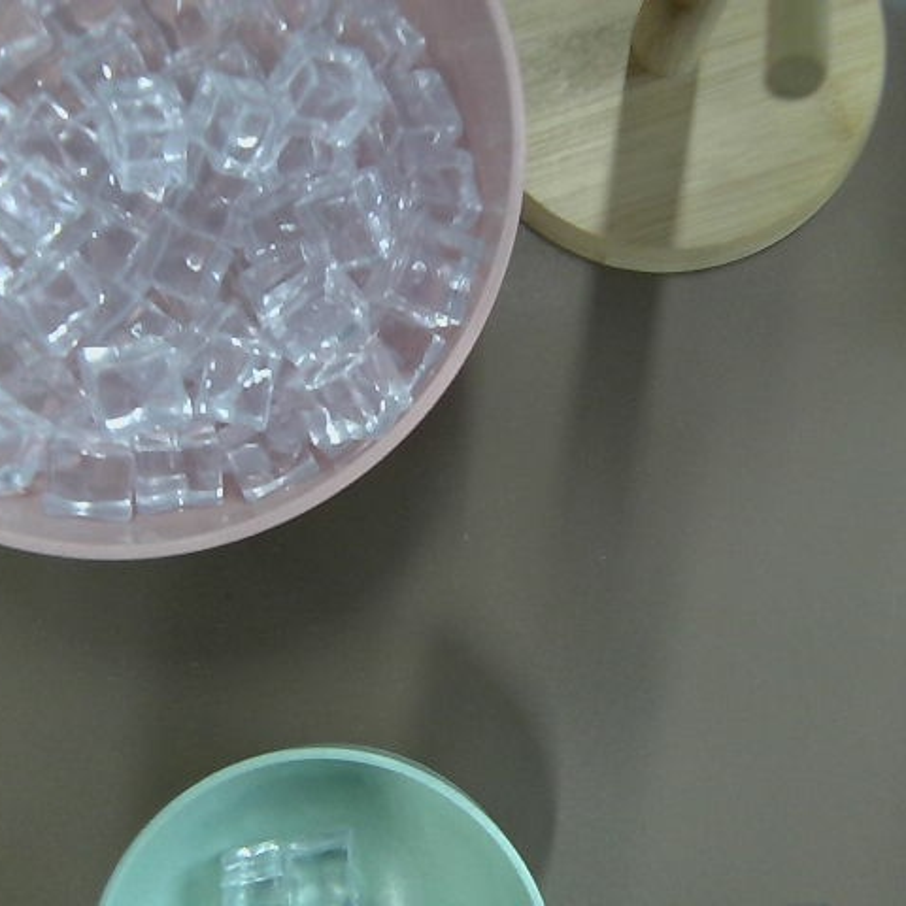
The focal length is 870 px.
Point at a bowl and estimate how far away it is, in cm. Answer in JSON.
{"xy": [427, 848], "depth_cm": 29.2}
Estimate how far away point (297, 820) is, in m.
0.298
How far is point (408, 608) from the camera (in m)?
0.307
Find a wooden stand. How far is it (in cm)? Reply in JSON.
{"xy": [687, 146], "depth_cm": 30.2}
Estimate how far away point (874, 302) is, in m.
0.310
